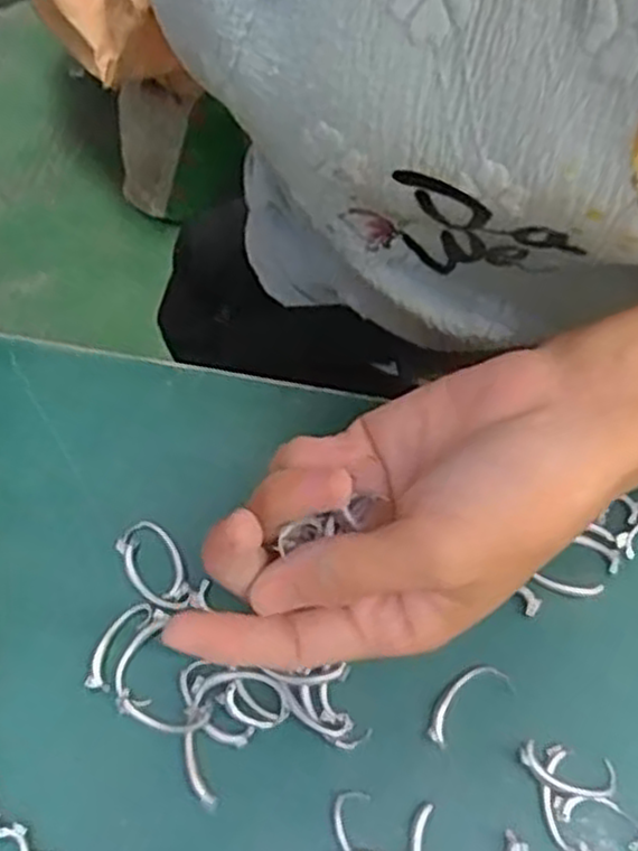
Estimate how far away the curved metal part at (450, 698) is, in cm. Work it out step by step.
Edges: (426, 736), (498, 669)
True size ≈ 3.2 cm
Size in pixels = √((498 - 426)² + (736 - 669)²) = 98 px
Focal length ≈ 820 px
Distance = focal length × true size / size in pixels = 820 × 3.2 / 98 = 26.8 cm
